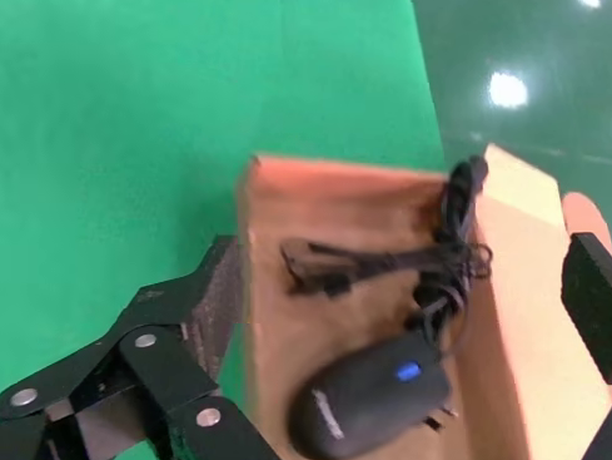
1. Looking at the picture, what's the actual width of the mouse in meters? Answer in JSON.
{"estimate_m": 0.06}
2. Compute the real length of the mouse. (in meters) Answer in JSON.
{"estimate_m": 0.12}
3. If I'm looking through this camera, how far away is the mouse in meters? Answer in JSON.
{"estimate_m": 0.36}
